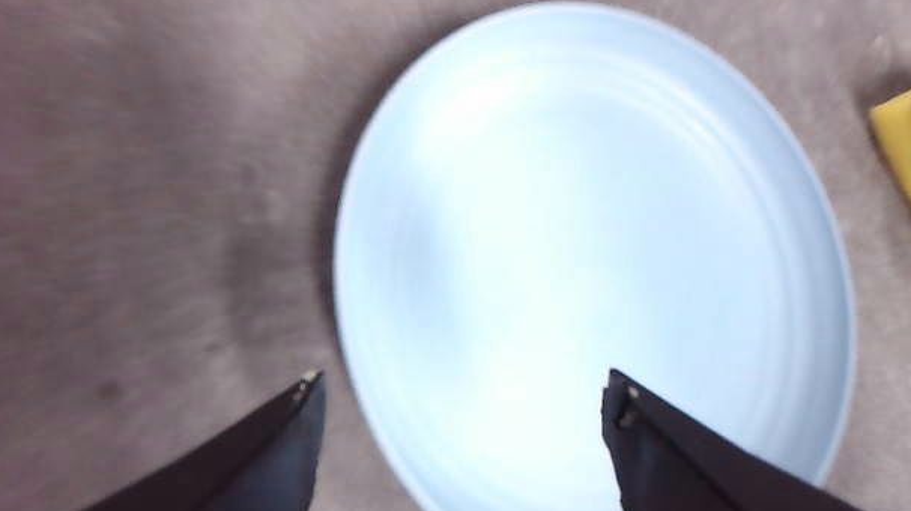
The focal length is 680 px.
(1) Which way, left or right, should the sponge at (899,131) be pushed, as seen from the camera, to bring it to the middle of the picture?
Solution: left
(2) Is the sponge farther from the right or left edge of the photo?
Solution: left
